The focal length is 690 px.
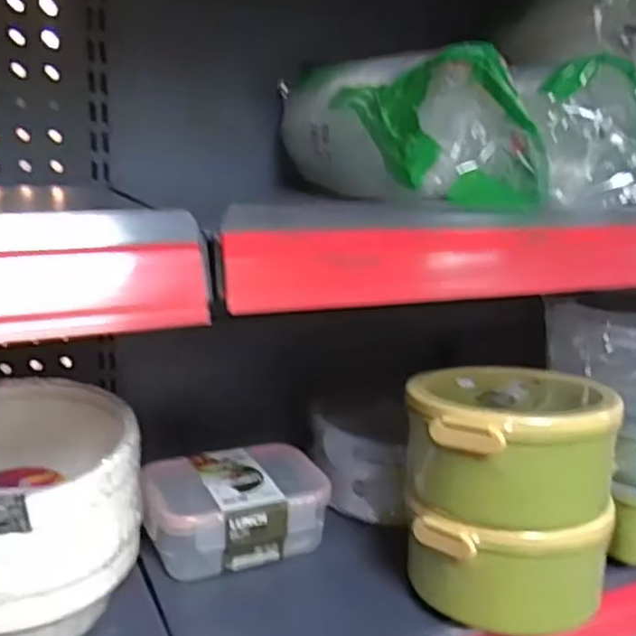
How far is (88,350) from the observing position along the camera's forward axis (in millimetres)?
639

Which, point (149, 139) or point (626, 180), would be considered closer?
point (626, 180)

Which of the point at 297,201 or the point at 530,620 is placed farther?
the point at 297,201

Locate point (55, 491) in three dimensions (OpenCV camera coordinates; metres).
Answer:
(-0.156, 0.103, 0.410)

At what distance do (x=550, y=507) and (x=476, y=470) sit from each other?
6.0cm

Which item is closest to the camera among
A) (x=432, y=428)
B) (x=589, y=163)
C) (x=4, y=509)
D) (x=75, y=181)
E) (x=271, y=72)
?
(x=4, y=509)

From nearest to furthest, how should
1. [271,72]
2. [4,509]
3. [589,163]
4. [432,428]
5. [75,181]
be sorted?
1. [4,509]
2. [432,428]
3. [589,163]
4. [75,181]
5. [271,72]

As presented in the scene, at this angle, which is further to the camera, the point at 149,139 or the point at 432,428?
the point at 149,139

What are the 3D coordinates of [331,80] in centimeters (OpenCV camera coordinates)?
(1.1, -19.3, 56.2)

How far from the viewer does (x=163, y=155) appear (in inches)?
24.56

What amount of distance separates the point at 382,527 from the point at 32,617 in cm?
30.6

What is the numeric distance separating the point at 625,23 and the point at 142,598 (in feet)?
1.934

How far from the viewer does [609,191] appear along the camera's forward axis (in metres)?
0.532

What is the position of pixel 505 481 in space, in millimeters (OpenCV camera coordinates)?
(129, 112, 478)

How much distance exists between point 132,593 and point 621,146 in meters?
0.507

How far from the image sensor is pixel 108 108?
593 mm

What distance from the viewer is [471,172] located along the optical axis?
495mm

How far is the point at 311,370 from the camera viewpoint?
767mm

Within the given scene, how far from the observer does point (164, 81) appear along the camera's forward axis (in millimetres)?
616

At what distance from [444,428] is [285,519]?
17.2 centimetres

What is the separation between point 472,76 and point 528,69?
0.368ft

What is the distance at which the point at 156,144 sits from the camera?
0.620 meters

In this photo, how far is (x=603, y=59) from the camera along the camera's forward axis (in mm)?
497
